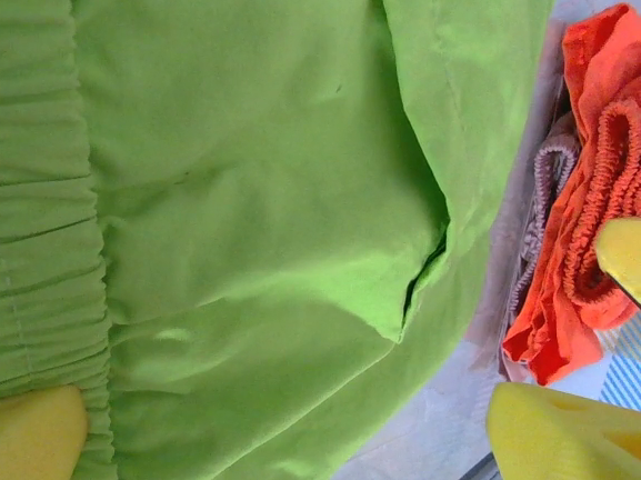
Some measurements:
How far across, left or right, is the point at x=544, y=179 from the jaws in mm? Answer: 213 millimeters right.
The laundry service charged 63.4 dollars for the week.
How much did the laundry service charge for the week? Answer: 63.4 dollars
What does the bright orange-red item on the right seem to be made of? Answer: It seems to be made of soft, crinkled fabric.
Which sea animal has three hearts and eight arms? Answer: An octopus
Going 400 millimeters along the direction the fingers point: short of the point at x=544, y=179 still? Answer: No.
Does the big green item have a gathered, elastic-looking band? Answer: Yes, along the left side.
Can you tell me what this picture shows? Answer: A close view of a green garment with an elastic-looking waistband and a pocket-like opening, with folded orange-red and mauve cloth beside it and yellow gripper tips at the edges.
